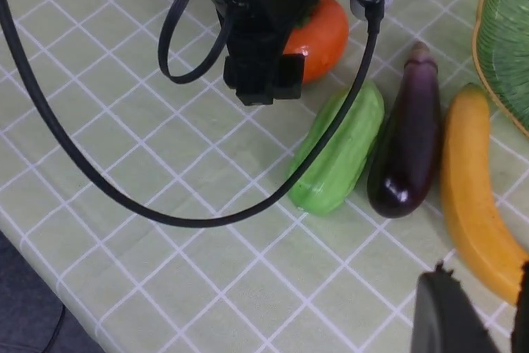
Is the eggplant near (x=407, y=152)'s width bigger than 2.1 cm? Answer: Yep
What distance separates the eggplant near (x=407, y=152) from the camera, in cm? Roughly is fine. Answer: Roughly 46 cm.
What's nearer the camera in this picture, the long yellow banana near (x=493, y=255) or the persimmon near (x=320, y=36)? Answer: The closer one is the long yellow banana.
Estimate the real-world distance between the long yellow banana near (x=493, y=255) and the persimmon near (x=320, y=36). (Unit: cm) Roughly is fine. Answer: Around 20 cm, point to point.
